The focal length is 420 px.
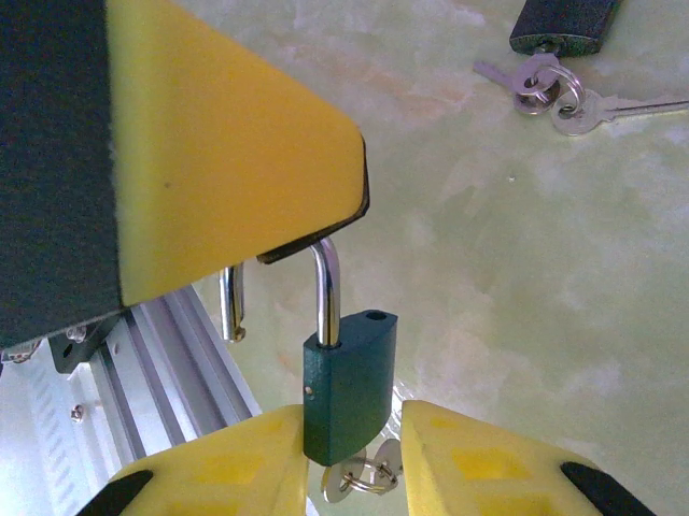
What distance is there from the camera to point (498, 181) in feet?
0.517

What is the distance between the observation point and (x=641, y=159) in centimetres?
13.5

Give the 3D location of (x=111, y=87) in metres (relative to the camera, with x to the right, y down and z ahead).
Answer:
(-0.024, -0.018, 0.043)

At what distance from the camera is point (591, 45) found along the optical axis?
14.2 cm

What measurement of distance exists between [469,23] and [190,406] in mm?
229

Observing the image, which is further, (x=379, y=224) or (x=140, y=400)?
(x=140, y=400)

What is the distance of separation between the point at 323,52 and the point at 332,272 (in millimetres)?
186

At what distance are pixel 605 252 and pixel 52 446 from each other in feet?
1.106

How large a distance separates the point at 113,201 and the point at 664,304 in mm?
144

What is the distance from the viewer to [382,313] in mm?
96

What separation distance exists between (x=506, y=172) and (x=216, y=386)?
0.556ft

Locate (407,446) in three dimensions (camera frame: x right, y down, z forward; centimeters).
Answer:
(1.1, 3.5, 7.9)

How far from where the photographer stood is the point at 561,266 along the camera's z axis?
0.460 feet

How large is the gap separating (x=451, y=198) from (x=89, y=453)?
258 millimetres

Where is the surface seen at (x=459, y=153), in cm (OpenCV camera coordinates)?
(4.5, -4.3, 16.9)

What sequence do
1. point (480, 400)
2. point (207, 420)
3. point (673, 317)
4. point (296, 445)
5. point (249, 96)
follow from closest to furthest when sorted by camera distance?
1. point (249, 96)
2. point (296, 445)
3. point (673, 317)
4. point (480, 400)
5. point (207, 420)

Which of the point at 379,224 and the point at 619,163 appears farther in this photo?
the point at 379,224

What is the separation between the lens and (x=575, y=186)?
5.64 inches

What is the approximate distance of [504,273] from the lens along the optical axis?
0.149 meters

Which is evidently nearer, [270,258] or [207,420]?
[270,258]

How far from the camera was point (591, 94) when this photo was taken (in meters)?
0.145

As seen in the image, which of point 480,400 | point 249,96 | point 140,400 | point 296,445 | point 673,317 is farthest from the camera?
point 140,400

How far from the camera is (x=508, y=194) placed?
0.155 metres
